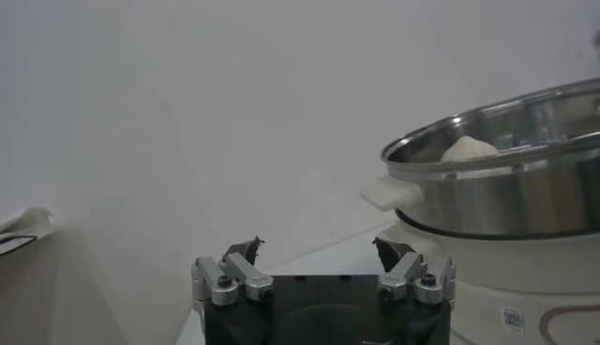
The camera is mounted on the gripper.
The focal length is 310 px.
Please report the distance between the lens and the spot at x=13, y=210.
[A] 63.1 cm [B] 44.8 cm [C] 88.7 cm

A

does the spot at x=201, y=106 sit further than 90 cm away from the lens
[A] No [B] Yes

A

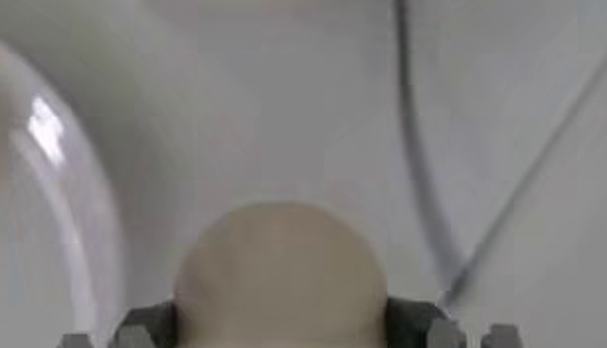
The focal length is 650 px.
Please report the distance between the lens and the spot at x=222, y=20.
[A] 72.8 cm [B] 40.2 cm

B

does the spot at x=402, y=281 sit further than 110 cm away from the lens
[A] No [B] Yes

A

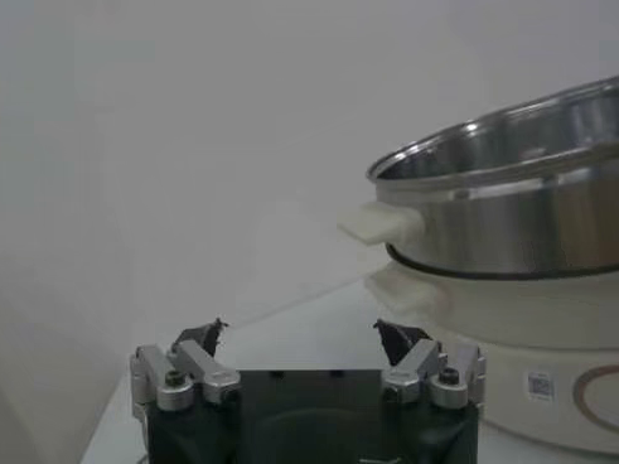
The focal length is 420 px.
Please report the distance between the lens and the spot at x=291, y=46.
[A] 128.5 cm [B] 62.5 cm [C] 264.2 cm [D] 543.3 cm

B

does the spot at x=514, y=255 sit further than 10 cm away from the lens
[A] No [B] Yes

B

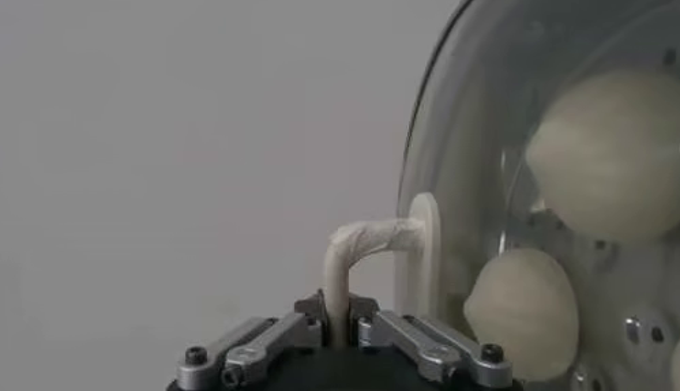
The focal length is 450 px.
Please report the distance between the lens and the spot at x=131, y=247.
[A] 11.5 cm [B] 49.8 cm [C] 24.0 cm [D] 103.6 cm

B

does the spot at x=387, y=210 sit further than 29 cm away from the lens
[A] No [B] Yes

B

